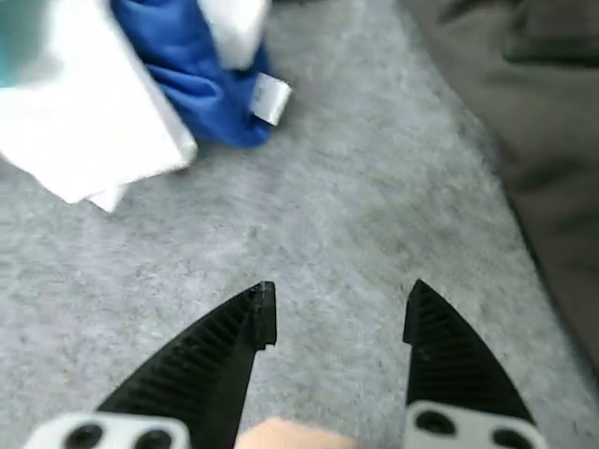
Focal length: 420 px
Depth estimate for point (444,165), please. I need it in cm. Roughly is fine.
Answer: Depth: 17 centimeters.
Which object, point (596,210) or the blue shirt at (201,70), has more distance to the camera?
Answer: Point (596,210) is deeper.
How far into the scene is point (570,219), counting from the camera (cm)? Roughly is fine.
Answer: It's 17 centimeters away.
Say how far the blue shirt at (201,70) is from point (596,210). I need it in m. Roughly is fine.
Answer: I get 0.16 meters.
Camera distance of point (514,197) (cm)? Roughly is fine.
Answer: About 17 centimeters.
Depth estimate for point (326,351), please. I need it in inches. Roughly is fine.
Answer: Roughly 8 inches from the viewpoint.
